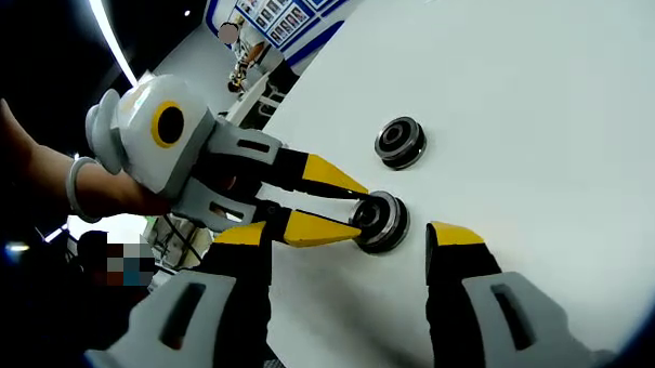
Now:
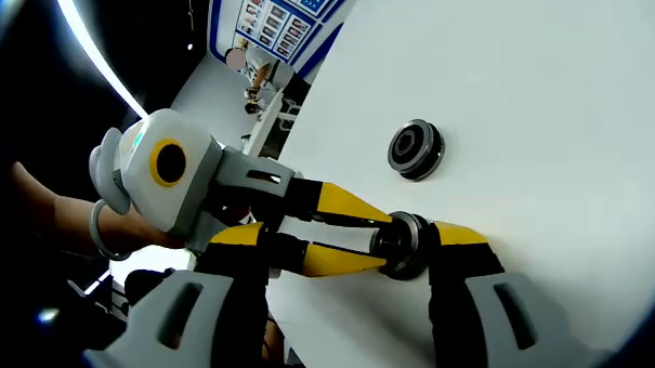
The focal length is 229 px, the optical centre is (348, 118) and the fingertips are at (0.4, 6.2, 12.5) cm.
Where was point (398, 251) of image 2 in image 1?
[374, 226]
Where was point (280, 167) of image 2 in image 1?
[269, 138]
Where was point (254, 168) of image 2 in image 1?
[245, 138]
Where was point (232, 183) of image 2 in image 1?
[222, 151]
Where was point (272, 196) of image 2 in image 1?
[260, 164]
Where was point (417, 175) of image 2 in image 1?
[398, 164]
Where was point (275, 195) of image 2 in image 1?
[264, 163]
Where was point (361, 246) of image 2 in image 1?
[339, 215]
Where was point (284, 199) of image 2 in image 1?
[271, 167]
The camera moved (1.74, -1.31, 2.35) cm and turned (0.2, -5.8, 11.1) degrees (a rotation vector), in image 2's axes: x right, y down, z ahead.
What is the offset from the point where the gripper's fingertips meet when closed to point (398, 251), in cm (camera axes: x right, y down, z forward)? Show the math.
In image 1: (374, 226)
Lens distortion: too large to triangulate
Estimated depth ≈ 11.2 cm
Right of the camera ≈ 2.8 cm
Down from the camera ≈ 7.6 cm
From the fingertips = (right, down, depth) − fingertips = (2.8, 7.6, 11.2) − (0.4, 6.2, 12.5) = (2.4, 1.4, -1.3) cm
Between the fingers? maybe
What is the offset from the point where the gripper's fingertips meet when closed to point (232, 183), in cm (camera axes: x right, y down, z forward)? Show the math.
In image 1: (222, 151)
Lens distortion: too large to triangulate
Estimated depth ≈ 13.4 cm
Right of the camera ≈ -7.7 cm
Down from the camera ≈ 4.3 cm
From the fingertips = (right, down, depth) − fingertips = (-7.7, 4.3, 13.4) − (0.4, 6.2, 12.5) = (-8.1, -1.9, 0.9) cm
Between the fingers? no
